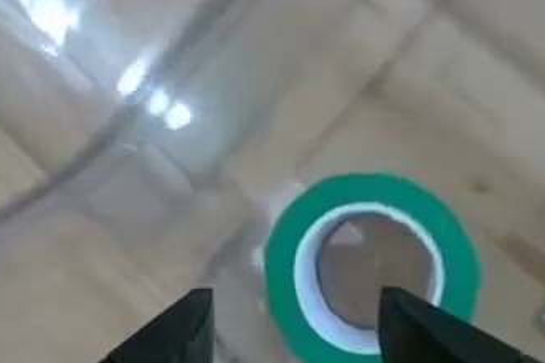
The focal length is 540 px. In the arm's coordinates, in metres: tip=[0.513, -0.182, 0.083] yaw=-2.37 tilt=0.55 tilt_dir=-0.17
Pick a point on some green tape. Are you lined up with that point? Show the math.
Green tape: at (370, 276)
Spot straight below the gripper: (361, 288)
Offset right in the image ≈ 0.003 m
Offset up in the image ≈ 0.004 m
Image right, in the arm's axes = (cos(yaw), sin(yaw)) = (cos(-2.37), sin(-2.37)) = (-0.717, -0.697)
Image up, in the arm's axes = (-sin(yaw), cos(yaw)) = (0.697, -0.717)
Move = offset right × image right + offset up × image up = 0.003 × (-0.717, -0.697) + 0.004 × (0.697, -0.717) = (0.001, -0.005) m
Goal = tip + move = (0.513, -0.182) + (0.001, -0.005) = (0.514, -0.187) m
Length of the move = √(0.001² + (-0.005)²) = 0.005 m
Lined up (within 0.02 m)? 0.005 < 0.02, so yes
